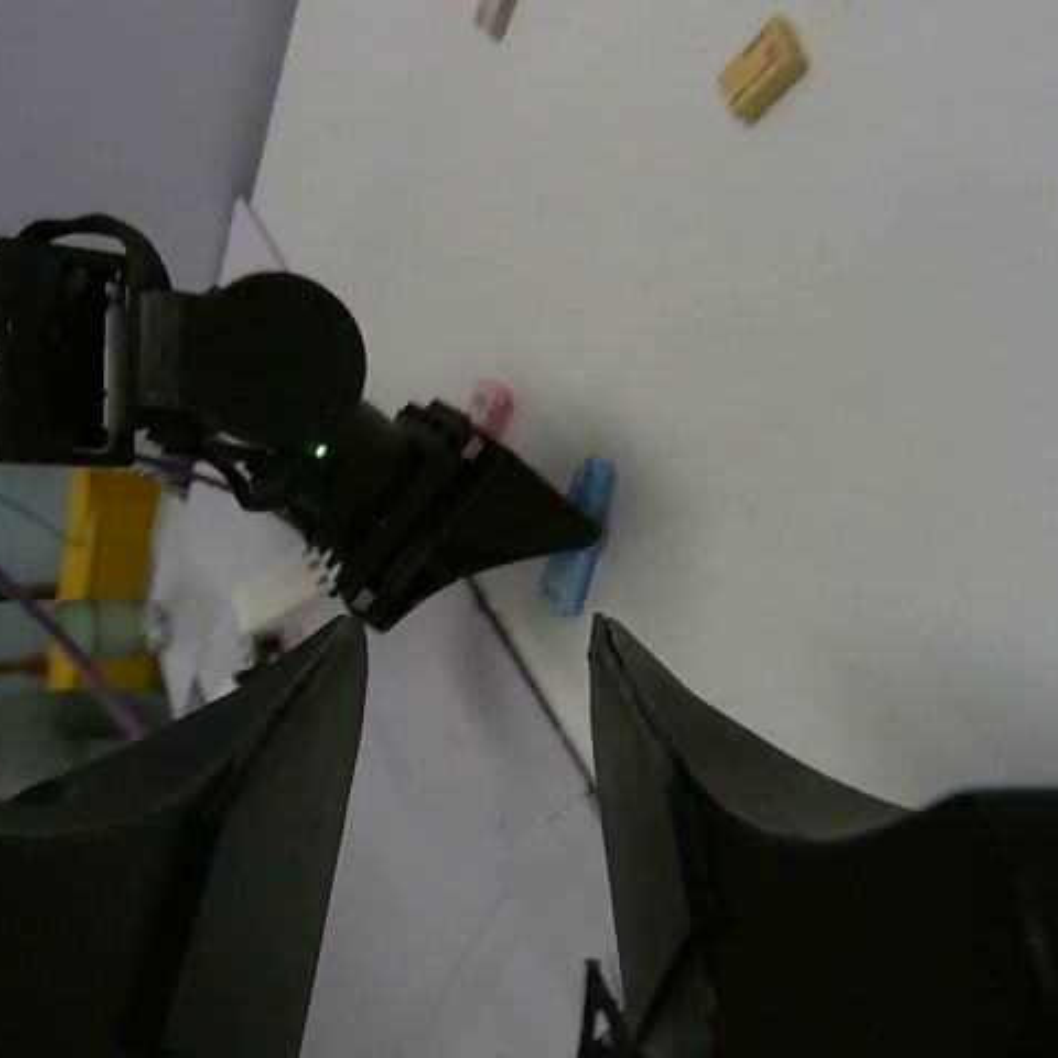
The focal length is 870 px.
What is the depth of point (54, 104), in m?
0.757
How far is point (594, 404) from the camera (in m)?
0.440
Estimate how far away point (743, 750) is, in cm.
9.0
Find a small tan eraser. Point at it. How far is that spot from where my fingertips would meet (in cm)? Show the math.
Where the fingertips would meet: at (477, 638), depth ≈ 14.9 cm
Small tan eraser: at (770, 65), depth ≈ 33.7 cm
Ahead = object depth - fingertip depth = 33.7 - 14.9 = 18.8 cm
Right of the fingertips ≈ 10.7 cm
Down from the fingertips ≈ -20.5 cm
Total distance = √(ahead² + right² + down²) = √(18.8² + 10.7² + (-20.5)²) = 29.8 cm
